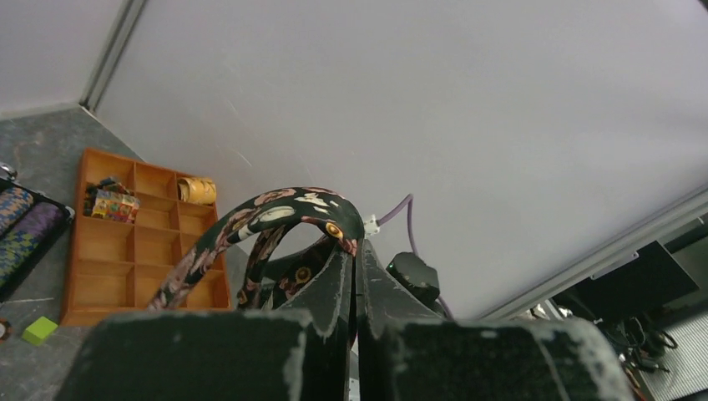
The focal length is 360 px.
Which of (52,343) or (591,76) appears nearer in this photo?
(52,343)

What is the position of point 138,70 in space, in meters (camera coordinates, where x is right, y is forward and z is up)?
(-0.494, 0.798, 0.292)

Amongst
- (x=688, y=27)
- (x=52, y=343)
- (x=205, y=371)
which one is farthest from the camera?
(x=688, y=27)

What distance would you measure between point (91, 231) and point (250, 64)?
431 mm

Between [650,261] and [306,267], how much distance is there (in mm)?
870

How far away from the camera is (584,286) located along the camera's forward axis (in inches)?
32.04

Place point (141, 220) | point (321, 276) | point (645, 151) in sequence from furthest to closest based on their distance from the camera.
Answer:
point (141, 220) → point (645, 151) → point (321, 276)

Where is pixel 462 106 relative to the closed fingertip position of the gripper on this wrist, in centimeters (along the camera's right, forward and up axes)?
(19.7, 53.0, 19.8)

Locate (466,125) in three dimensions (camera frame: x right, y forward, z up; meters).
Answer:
(0.204, 0.691, 0.146)

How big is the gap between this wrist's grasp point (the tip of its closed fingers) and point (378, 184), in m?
0.633

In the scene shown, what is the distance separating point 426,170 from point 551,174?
238 millimetres

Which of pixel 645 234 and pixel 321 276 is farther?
pixel 645 234

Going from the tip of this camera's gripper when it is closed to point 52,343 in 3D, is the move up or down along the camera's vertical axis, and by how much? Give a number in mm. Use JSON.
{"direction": "down", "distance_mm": 187}

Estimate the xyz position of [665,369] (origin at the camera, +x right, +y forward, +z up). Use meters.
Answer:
(2.530, 2.958, -1.388)

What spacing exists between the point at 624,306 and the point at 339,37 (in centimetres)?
84.1

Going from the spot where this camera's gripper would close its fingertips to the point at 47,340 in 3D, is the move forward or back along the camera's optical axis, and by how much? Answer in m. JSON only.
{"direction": "forward", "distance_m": 0.367}

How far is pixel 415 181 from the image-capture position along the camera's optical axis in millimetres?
758

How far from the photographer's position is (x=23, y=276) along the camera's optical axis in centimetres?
53.1

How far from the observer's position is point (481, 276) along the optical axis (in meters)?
0.809

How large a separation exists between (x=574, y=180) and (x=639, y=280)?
297 millimetres

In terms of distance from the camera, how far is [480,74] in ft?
2.138

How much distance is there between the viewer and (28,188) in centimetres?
62.6

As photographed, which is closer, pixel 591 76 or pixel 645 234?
pixel 591 76

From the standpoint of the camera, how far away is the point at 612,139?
64.3 cm

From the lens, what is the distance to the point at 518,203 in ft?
2.384

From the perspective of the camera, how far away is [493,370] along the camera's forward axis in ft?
0.100

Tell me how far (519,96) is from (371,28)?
0.978 ft
